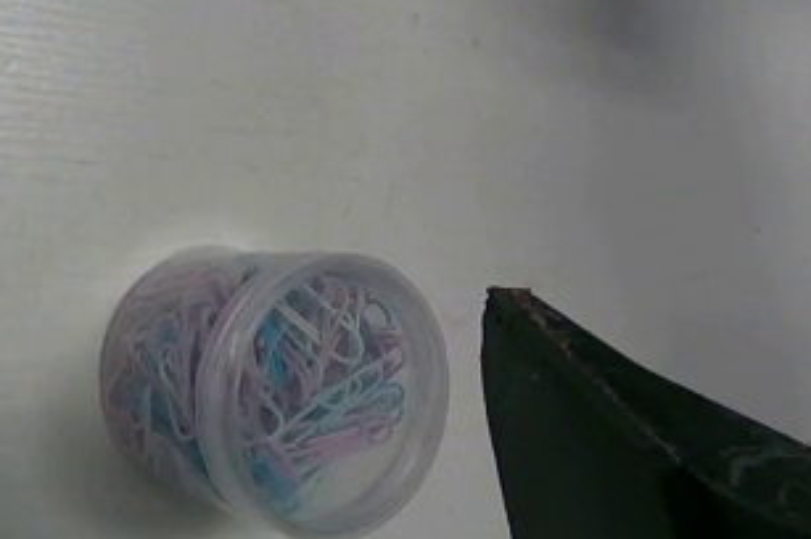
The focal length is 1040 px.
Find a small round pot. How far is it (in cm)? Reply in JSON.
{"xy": [276, 389], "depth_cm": 20.8}
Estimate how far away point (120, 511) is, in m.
0.241
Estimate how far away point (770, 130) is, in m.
0.402
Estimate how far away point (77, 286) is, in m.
0.237
